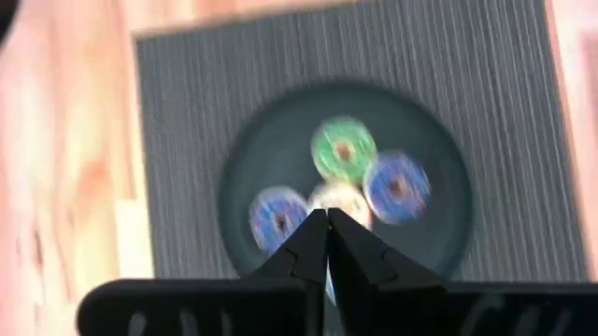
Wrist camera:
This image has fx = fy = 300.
Give me the direct distance from the black plate at (252, 160) to point (196, 20). (Unit: centimeters) Number only. 14.3
Quick one: point (101, 143) or point (517, 262), which is farther out from the camera? point (101, 143)
How far into the scene is the black plate at (252, 160), counting from the camera, in centimeters? Number only. 25.5
Estimate how far from the lens point (259, 64) is. (Unit: centimeters) Number only. 26.8
depth from camera for point (196, 20)
(Unit: centimeters) Number only. 27.7
What is the Euclidean distance between point (517, 262) and point (354, 28), in centimeters? Number only. 23.2
Determine whether point (219, 27) is positioned farther from the camera than point (527, 208). Yes.
How far is point (219, 27) away from point (259, 64), in centimeters? Number only. 5.3
